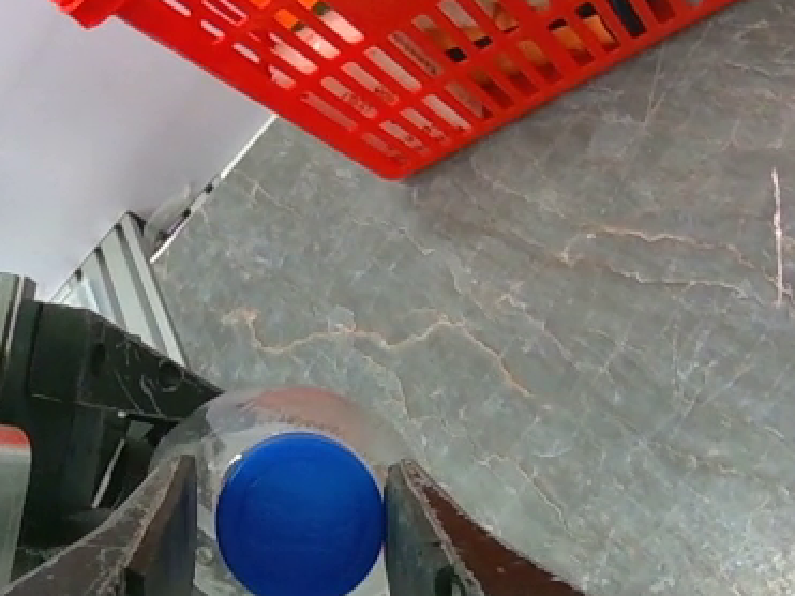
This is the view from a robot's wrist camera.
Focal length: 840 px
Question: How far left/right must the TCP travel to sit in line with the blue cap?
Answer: 0.2 centimeters right

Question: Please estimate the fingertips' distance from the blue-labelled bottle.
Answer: 0.6 centimeters

